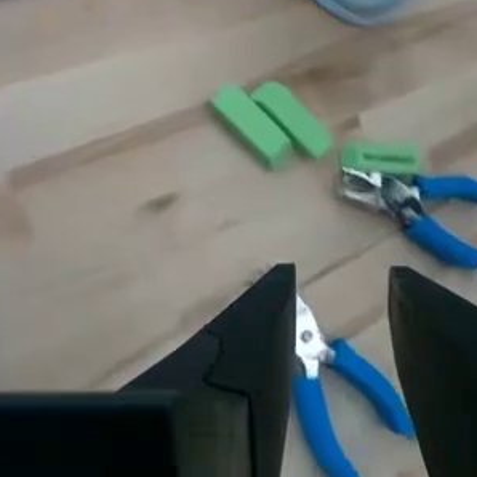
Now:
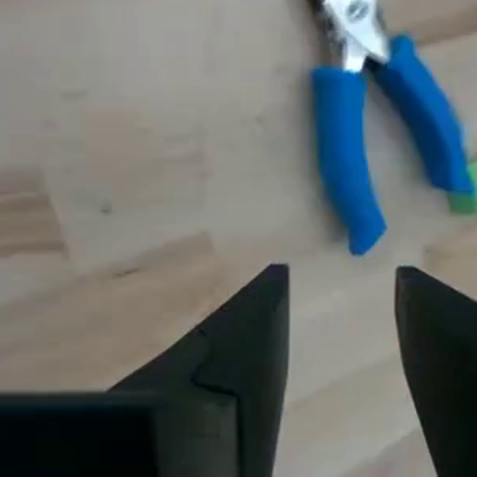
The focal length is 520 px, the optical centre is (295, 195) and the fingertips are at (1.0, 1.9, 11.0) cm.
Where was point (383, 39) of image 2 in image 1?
[327, 347]
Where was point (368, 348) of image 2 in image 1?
out of view
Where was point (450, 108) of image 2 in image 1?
[385, 378]
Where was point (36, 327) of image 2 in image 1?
out of view
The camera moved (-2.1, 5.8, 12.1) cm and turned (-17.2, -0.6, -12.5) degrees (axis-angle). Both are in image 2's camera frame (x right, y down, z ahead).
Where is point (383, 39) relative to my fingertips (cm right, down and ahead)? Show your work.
Match in image 1: (327, 347)
Lens distortion: small
Without the rotation = (327, 347) rotated by (17.2, 0.6, 12.5) degrees = (315, 192)
Parallax in y = 192 − 39 = 153 px
Pixels from centre = 192 − 195 = -3 px
Depth = (focal length × move down − pixels from centre × move ahead) ÷ parallax = (520 × 5.8 − (-3) × 12.1) ÷ 153 = (3016 − (-36.3)) ÷ 153 = 3052.3 ÷ 153 = 19.9 cm
Right of the camera = (x − centre x) × depth ÷ focal length = (383 − 295) × 19.9 ÷ 520 = 3.4 cm
Down from the camera = (y − centre y) × depth ÷ focal length = (39 − 195) × 19.9 ÷ 520 = -6.0 cm
From the fingertips = (right, down, depth) − fingertips = (3.4, -6.0, 19.9) − (1.0, 1.9, 11.0) = (2.4, -7.9, 8.9) cm
If I closed now, would that point be between the fingertips? no
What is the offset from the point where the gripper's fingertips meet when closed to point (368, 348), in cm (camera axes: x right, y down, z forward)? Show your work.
Match in image 1: out of view, so can't triangulate
Estimated depth ≈ 23.3 cm
Right of the camera = (x − centre x) × depth ÷ focal length = (368 − 295) × 23.3 ÷ 520 = 3.3 cm
Down from the camera = (y − centre y) × depth ÷ focal length = (348 − 195) × 23.3 ÷ 520 = 6.9 cm
From the fingertips = (right, down, depth) − fingertips = (3.3, 6.9, 23.3) − (1.0, 1.9, 11.0) = (2.3, 5.0, 12.3) cm
If I closed now, would that point be between the fingertips? no
